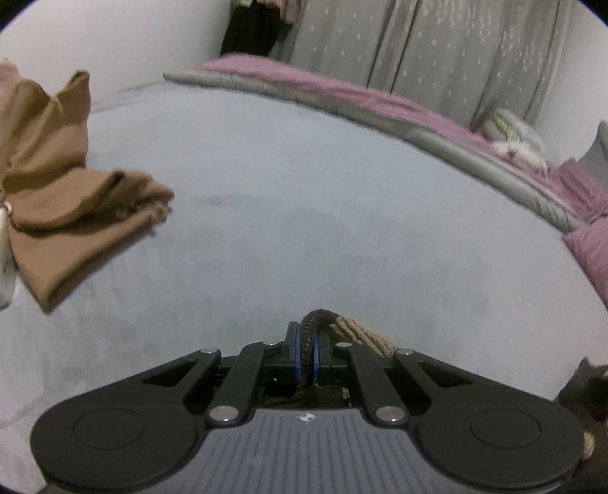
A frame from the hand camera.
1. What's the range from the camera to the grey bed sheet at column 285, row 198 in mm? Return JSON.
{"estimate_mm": 377}
